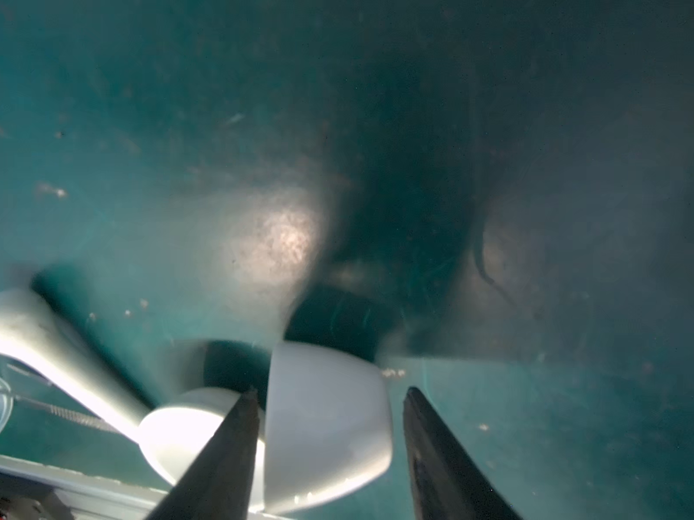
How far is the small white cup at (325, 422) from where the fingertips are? 11 millimetres.
